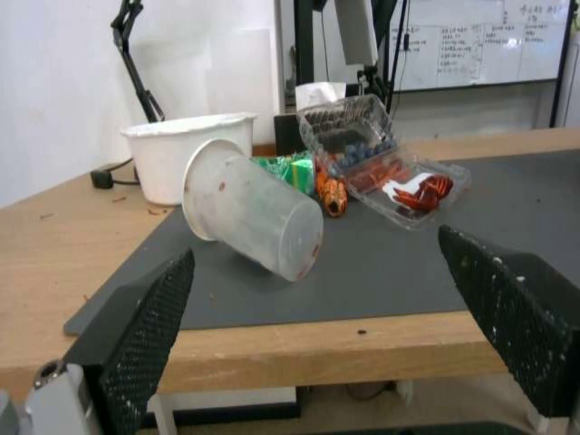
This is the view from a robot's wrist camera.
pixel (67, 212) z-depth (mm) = 491
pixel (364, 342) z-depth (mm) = 199
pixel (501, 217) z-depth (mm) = 340
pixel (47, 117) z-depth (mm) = 799
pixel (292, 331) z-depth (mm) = 214
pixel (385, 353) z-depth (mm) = 195
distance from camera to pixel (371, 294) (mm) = 241
